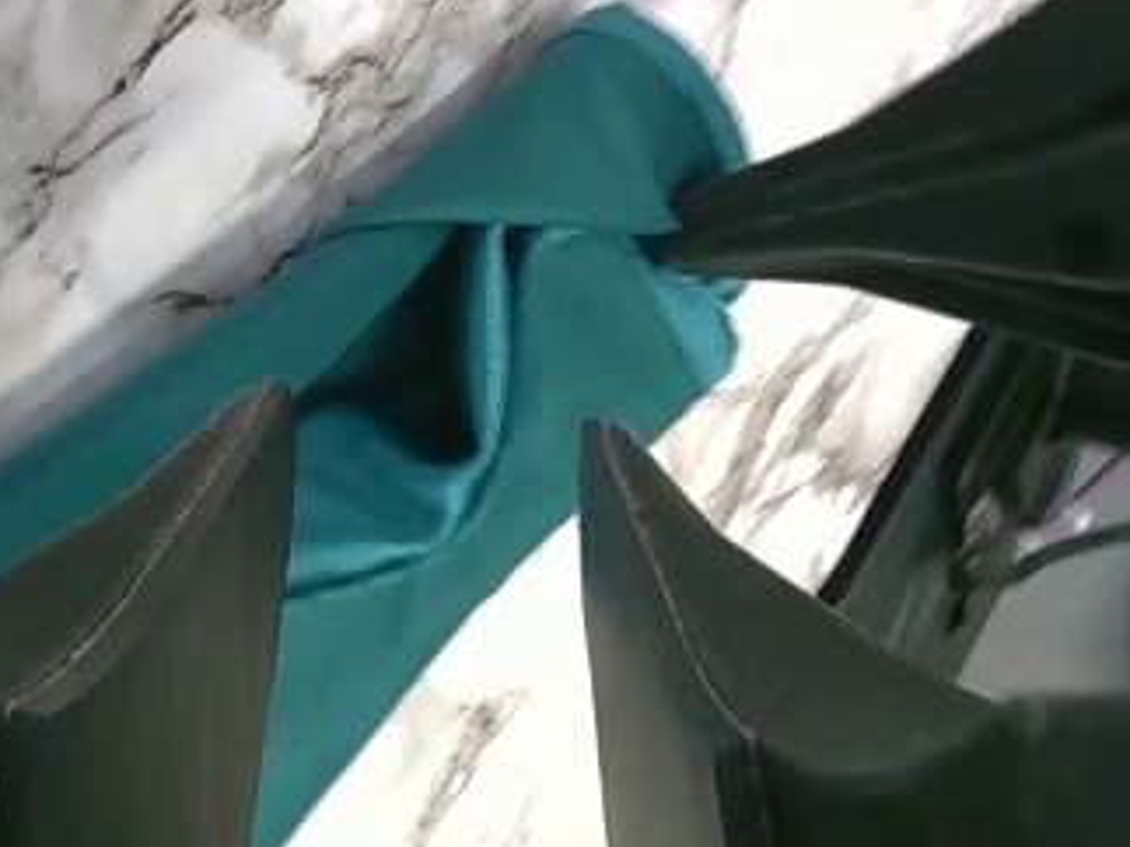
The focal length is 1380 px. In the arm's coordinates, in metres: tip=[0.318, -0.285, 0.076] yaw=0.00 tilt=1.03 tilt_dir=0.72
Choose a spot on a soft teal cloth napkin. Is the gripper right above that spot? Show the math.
Soft teal cloth napkin: at (481, 313)
Spot straight below the gripper: (104, 344)
Error right in the picture ≈ 0.050 m
Error up in the picture ≈ -0.003 m
Picture right, in the arm's axes = (cos(yaw), sin(yaw)) = (cos(0.00), sin(0.00)) = (1.000, 0.000)
Picture up, in the arm's axes = (-sin(yaw), cos(yaw)) = (0.000, 1.000)
Move = error right × picture right + error up × picture up = 0.050 × (1.000, 0.000) + (-0.003) × (0.000, 1.000) = (0.050, -0.003) m
Target = tip + move = (0.318, -0.285) + (0.050, -0.003) = (0.368, -0.288) m
Length of the move = √(0.050² + (-0.003)²) = 0.050 m
Lined up (within 0.02 m)? 0.050 ≥ 0.02, so no
